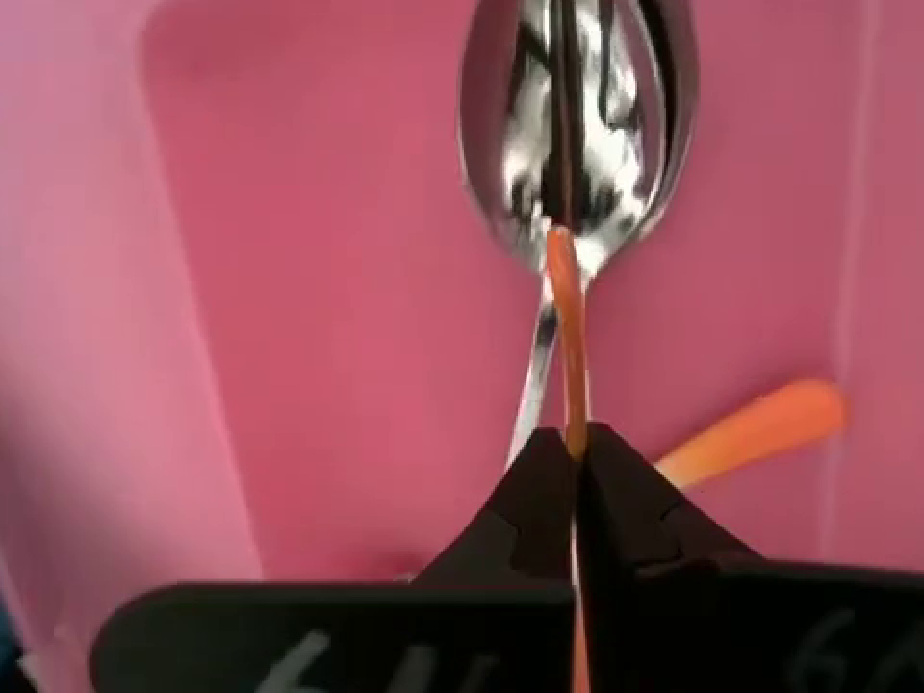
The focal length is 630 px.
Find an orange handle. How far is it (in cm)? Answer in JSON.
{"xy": [795, 414], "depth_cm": 13.8}
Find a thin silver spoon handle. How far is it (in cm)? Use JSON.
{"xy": [538, 382], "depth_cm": 15.1}
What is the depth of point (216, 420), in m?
0.19
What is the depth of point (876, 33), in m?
0.12
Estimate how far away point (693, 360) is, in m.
0.14
